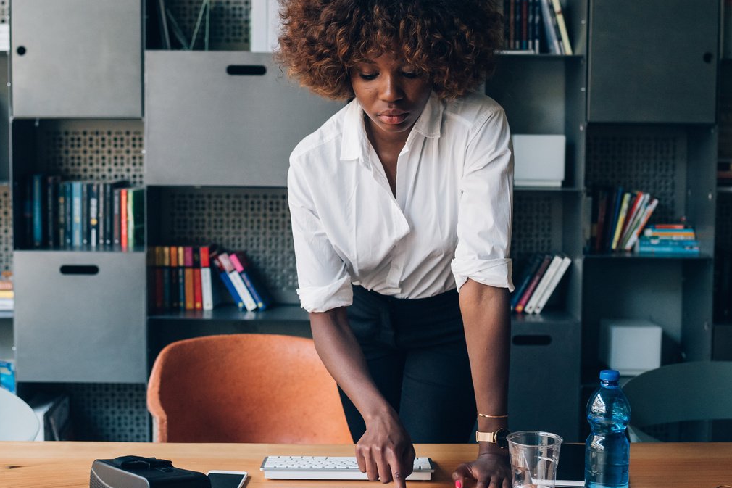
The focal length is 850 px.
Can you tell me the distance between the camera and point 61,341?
9.45ft

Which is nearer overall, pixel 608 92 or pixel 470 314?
pixel 470 314

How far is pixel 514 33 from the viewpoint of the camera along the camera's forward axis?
297 cm

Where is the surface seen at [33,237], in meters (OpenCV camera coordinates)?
(-1.19, -0.02, 3.00)

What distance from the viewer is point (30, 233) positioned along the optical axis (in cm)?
300

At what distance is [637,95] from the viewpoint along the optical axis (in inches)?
114

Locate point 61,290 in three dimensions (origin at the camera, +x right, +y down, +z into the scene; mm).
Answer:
(-1036, 158, 2867)

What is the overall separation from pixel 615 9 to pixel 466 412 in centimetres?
168

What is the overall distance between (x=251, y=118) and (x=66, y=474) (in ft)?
5.67

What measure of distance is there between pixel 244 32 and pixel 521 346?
151cm

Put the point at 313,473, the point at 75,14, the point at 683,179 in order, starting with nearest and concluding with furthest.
the point at 313,473
the point at 75,14
the point at 683,179

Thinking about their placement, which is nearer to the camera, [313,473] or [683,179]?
[313,473]

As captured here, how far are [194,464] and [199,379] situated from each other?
1.66 ft

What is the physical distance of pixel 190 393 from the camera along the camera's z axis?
1.82 metres

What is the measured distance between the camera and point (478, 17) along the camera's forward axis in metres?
1.57

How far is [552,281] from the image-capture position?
302 centimetres

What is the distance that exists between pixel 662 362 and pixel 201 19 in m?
2.11

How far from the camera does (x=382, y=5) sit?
1460 mm

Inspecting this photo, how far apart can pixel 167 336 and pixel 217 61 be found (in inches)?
41.6

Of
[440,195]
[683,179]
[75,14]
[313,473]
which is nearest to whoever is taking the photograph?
[313,473]

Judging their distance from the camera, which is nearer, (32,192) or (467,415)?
(467,415)

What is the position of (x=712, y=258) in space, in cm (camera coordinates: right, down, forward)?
(120, 5, 301)

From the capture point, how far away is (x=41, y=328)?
2.88m
